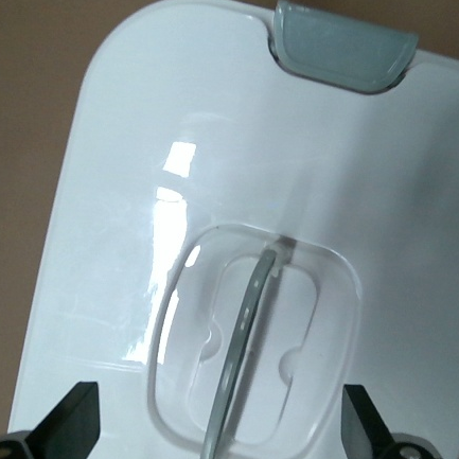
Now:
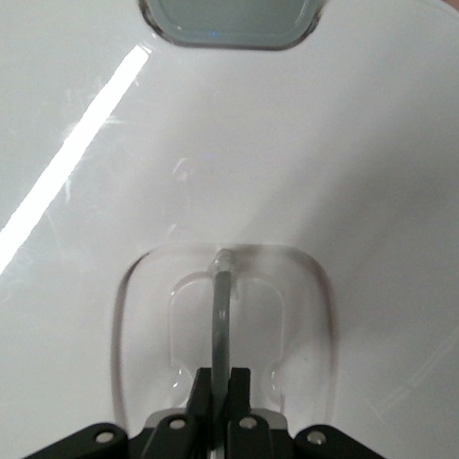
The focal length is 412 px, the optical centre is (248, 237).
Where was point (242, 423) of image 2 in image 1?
on the gripper
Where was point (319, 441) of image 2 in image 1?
on the gripper
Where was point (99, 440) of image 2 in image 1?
on the gripper
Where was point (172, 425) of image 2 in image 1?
on the gripper
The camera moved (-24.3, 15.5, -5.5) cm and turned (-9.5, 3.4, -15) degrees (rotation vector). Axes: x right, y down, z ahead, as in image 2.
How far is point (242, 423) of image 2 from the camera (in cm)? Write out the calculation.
Match in image 1: it moves with the camera, so can't triangulate
Depth ≈ 11.7 cm
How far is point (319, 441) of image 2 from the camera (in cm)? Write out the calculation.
Match in image 1: it moves with the camera, so can't triangulate
Depth ≈ 10.7 cm
